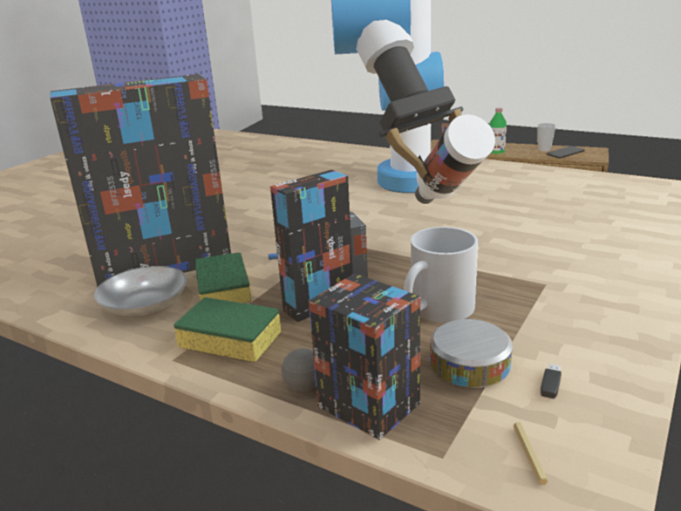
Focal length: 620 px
Comparing the box @ (x=144, y=173) with the USB stick @ (x=551, y=381), the nearer to the camera is the USB stick.
Comparing the mug @ (x=443, y=273) with the spot at pixel (x=282, y=475), the nearer to the camera is the mug @ (x=443, y=273).
Comparing the spot at pixel (x=113, y=235) with the spot at pixel (x=398, y=491), the nearer to the camera is the spot at pixel (x=398, y=491).
Comparing the spot at pixel (x=239, y=260) with the spot at pixel (x=612, y=328), the nearer to the camera is the spot at pixel (x=612, y=328).
The direct distance between the mug @ (x=443, y=273) and the box @ (x=144, y=173) works out to 416 mm.
The spot at pixel (x=179, y=339) appears at a camera distance of 722 mm.
